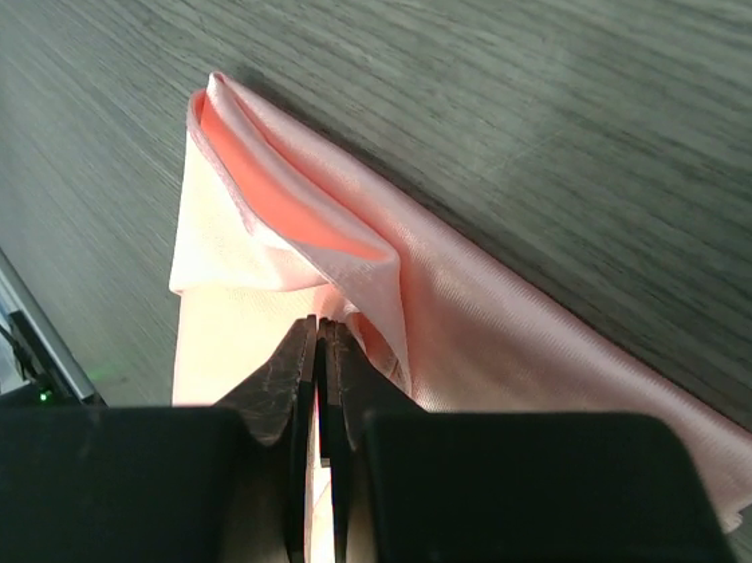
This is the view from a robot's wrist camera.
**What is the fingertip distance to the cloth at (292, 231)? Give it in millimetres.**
~34 mm

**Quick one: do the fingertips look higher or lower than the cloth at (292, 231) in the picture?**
lower

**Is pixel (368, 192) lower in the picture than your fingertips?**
no

